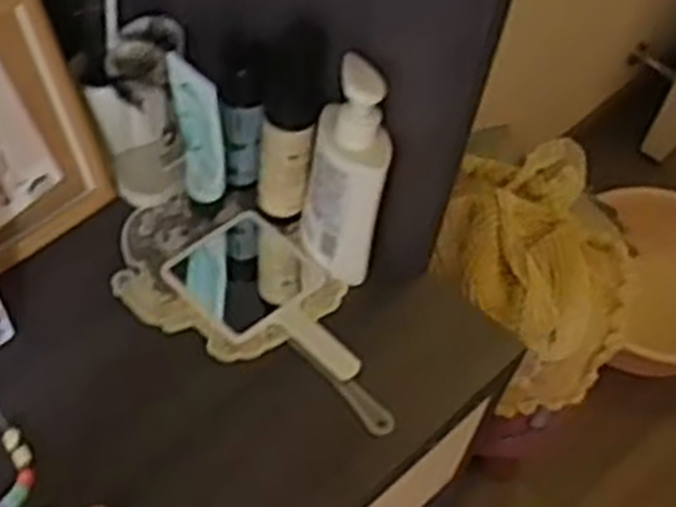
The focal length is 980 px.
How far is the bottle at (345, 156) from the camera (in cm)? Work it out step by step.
Endpoints: (372, 63), (329, 276)
Real size ~ 14.6 cm
Size in pixels = sqrt((372 - 329)**2 + (276 - 63)**2) = 217 px
Depth = focal length * real size / size in pixels = 980 * 14.6 / 217 = 65.9 cm
